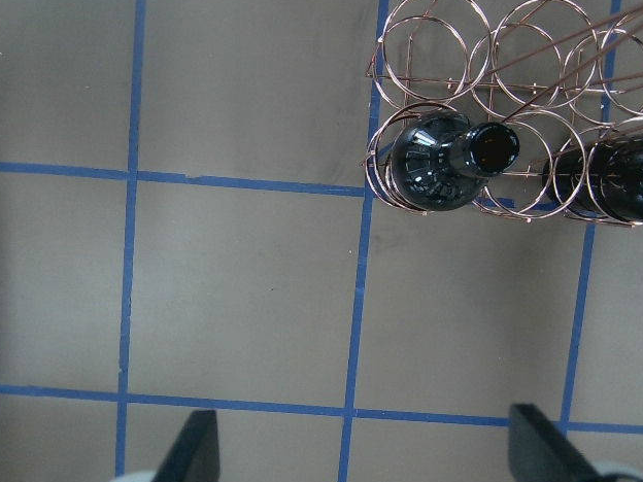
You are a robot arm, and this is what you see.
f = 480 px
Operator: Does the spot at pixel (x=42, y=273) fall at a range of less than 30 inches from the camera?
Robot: yes
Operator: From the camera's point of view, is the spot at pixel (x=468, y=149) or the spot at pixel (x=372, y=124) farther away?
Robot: the spot at pixel (x=372, y=124)
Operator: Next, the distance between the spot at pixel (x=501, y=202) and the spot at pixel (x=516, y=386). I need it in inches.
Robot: approx. 8.0 inches
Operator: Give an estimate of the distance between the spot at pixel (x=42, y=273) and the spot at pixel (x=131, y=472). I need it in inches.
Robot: approx. 9.4 inches
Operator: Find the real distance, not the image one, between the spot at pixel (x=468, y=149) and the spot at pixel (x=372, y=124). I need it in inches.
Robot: approx. 10.2 inches
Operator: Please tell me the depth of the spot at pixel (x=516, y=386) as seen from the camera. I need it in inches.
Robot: approx. 20.5 inches
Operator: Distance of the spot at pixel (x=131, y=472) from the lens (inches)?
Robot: approx. 20.8 inches
